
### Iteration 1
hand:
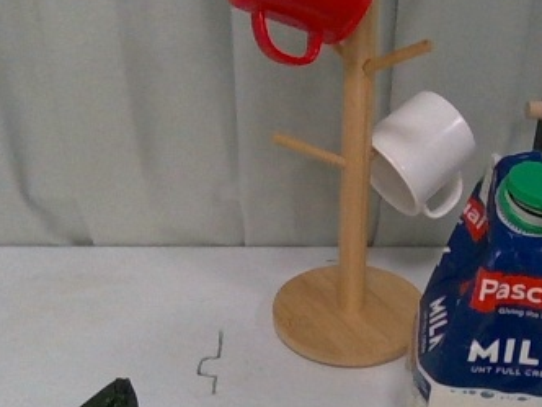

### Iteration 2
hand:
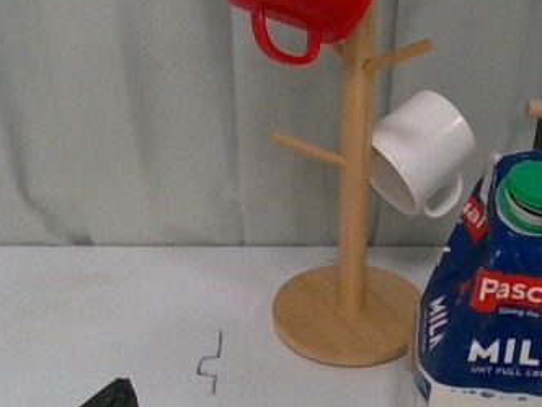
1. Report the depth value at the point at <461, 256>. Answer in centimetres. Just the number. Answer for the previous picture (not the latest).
30.6
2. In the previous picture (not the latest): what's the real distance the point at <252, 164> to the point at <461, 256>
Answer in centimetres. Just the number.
28.7
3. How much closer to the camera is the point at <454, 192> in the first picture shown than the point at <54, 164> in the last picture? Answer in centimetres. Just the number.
8.5
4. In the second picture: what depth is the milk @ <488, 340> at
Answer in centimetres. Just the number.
28.3
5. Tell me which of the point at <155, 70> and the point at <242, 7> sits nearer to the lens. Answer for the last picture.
point at <242, 7>
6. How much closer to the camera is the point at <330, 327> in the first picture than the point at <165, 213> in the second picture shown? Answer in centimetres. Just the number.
11.2
